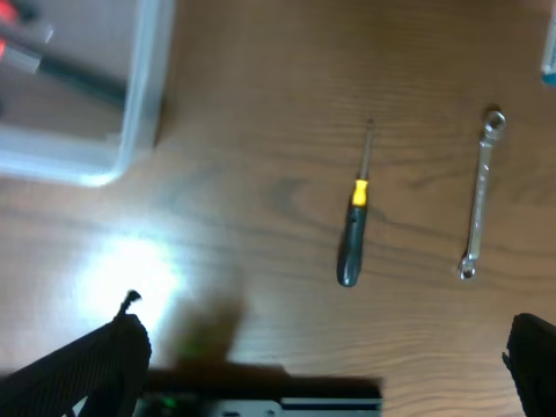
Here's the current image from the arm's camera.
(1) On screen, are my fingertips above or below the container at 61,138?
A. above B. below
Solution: B. below
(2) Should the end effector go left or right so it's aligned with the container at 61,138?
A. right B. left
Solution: B. left
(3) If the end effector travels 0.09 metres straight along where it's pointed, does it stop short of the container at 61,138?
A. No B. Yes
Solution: B. Yes
